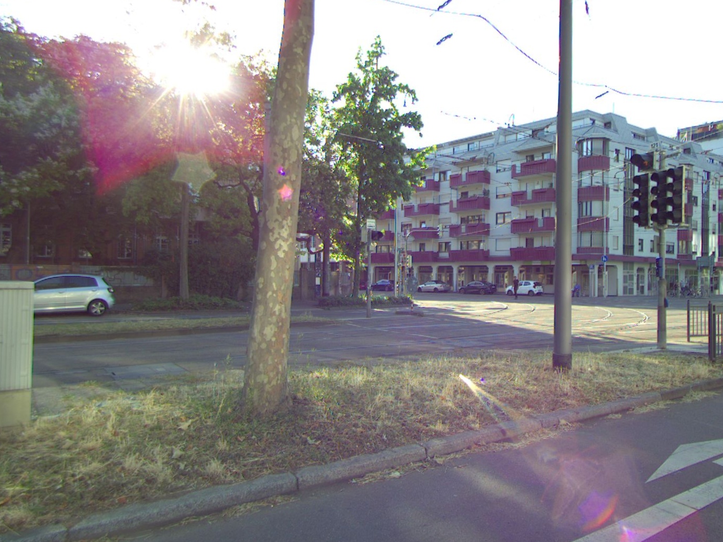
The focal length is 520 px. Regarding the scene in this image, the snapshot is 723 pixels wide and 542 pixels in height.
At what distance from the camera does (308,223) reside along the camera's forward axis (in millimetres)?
26942

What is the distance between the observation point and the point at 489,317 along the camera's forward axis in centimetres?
1836

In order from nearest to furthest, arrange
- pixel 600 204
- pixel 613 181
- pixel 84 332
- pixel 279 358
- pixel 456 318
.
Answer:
pixel 279 358, pixel 84 332, pixel 456 318, pixel 600 204, pixel 613 181

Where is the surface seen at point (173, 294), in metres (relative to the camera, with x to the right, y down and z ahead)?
(-8.10, 0.98, 22.68)

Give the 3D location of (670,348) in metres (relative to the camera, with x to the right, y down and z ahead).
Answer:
(5.84, 1.41, 9.60)

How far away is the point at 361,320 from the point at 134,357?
8.25 m

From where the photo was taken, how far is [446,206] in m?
61.7

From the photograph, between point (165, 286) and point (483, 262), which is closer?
point (165, 286)

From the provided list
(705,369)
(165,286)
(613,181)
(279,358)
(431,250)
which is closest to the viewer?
(705,369)

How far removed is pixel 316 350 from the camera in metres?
10.3

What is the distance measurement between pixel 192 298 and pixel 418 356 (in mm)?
15893

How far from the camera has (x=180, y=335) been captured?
12594 millimetres

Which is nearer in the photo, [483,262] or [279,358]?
[279,358]

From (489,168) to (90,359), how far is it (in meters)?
53.0

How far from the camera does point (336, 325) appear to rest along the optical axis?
15.2 metres

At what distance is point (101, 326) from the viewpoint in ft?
41.6

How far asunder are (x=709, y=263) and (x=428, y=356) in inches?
2271

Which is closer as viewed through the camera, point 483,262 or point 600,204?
point 600,204

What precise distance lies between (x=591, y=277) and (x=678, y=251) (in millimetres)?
17027

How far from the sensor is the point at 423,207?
204 ft

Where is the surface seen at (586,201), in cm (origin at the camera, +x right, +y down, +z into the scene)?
(2127, -632, 4820)

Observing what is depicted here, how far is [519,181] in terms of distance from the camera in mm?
54155

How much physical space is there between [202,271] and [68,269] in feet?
26.6
